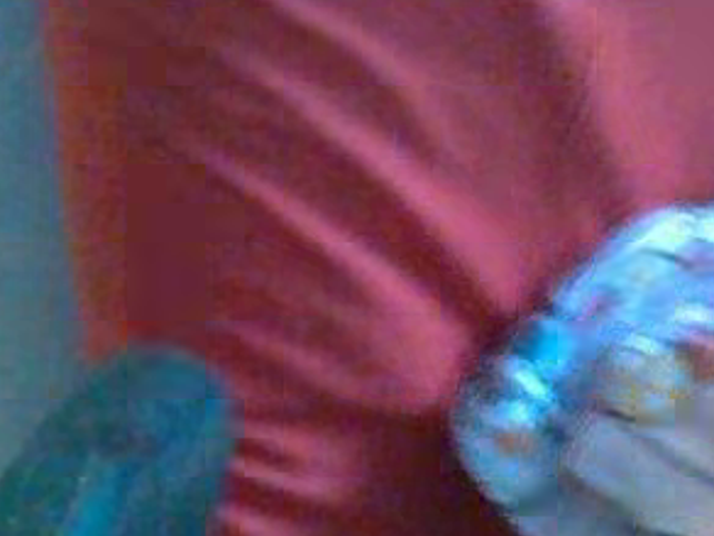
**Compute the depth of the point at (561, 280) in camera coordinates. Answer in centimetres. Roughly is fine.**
67 centimetres

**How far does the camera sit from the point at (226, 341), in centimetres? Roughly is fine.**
57 centimetres

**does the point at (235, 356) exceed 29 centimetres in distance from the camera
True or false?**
True

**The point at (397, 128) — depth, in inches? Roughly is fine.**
21 inches

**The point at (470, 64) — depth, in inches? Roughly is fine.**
21 inches

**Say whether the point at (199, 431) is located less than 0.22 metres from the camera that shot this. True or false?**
True

